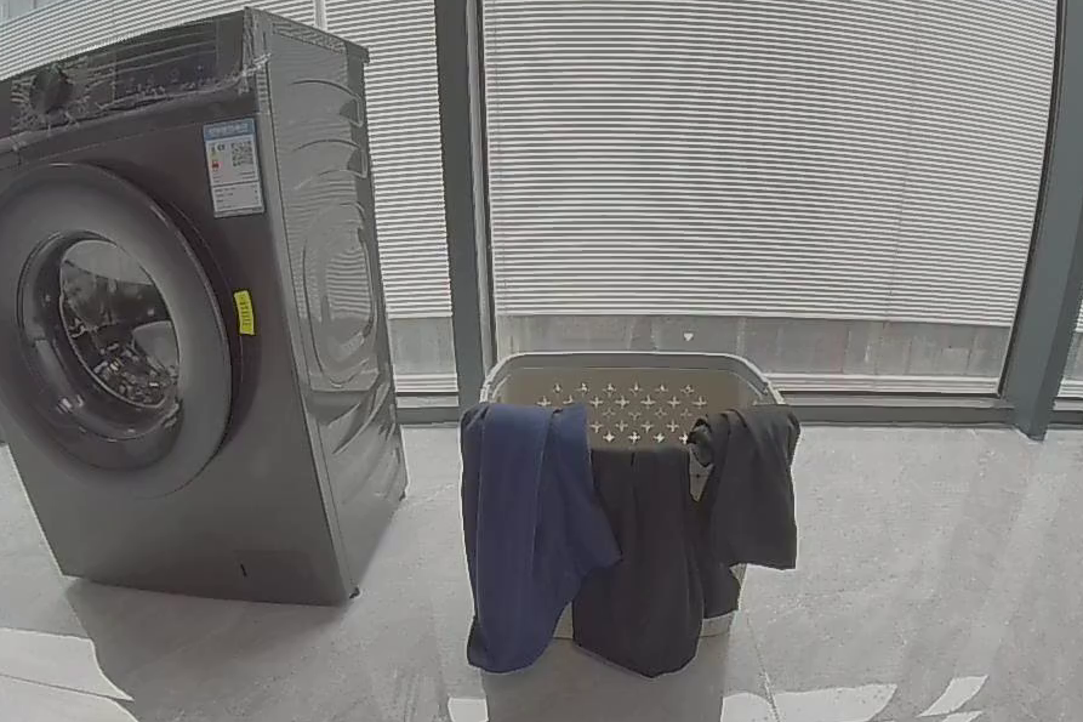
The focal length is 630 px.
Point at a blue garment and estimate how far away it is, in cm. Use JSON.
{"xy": [533, 521], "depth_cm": 71.0}
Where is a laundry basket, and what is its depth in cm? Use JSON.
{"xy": [645, 397], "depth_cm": 97.2}
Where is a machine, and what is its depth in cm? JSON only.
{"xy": [160, 203], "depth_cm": 64.2}
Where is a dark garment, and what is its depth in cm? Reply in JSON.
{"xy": [638, 610], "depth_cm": 77.5}
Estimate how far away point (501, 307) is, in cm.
153.9
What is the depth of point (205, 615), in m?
0.938
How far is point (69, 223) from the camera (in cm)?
67.5
